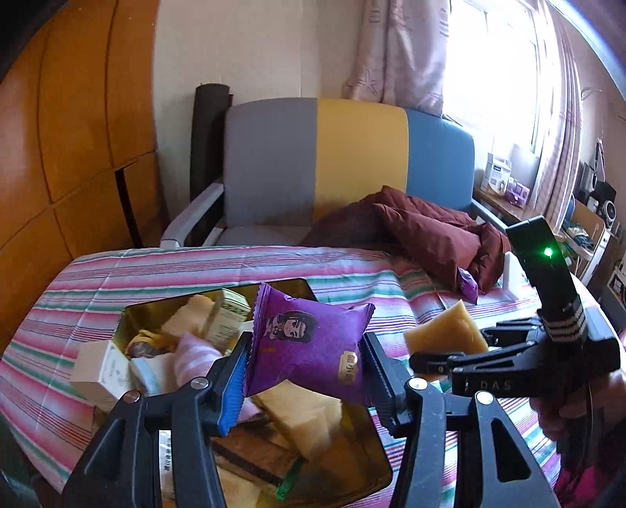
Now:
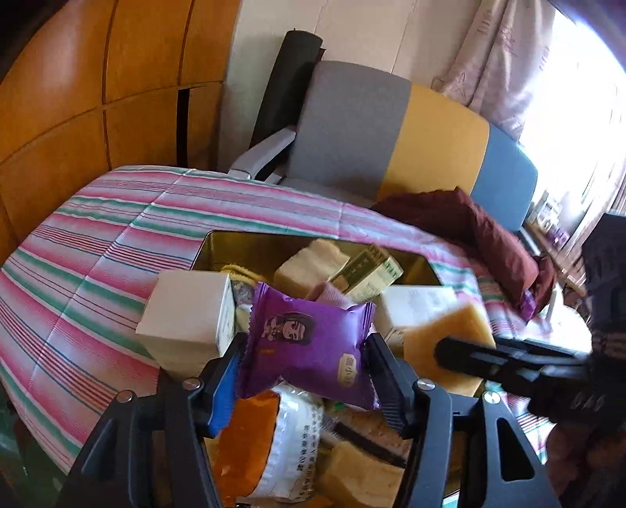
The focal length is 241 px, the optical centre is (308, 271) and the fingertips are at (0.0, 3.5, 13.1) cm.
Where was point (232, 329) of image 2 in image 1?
[126, 375]
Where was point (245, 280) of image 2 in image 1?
[146, 340]
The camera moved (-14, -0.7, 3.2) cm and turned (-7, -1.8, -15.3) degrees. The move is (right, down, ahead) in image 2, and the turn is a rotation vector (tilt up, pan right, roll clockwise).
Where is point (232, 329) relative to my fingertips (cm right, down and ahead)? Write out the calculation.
Match in image 1: (126, 375)
Lens distortion: too large to triangulate
Depth ≈ 14.6 cm
Right of the camera ≈ -4.9 cm
Down from the camera ≈ 3.7 cm
Offset = (right, down, depth) - fingertips = (-4.9, 3.7, 14.6) - (0.0, 3.5, 13.1) = (-4.9, 0.2, 1.5) cm
If I closed now, would that point be between the fingertips? maybe
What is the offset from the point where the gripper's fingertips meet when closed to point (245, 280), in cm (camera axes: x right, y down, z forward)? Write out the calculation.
Match in image 1: (146, 340)
Lens distortion: too large to triangulate
Depth ≈ 20.5 cm
Right of the camera = (x - centre x) * depth / focal length = (245 - 308) * 20.5 / 241 = -5.4 cm
Down from the camera = (y - centre y) * depth / focal length = (280 - 271) * 20.5 / 241 = 0.8 cm
Offset = (right, down, depth) - fingertips = (-5.4, 0.8, 20.5) - (0.0, 3.5, 13.1) = (-5.4, -2.7, 7.4) cm
If I closed now, would that point be between the fingertips? no
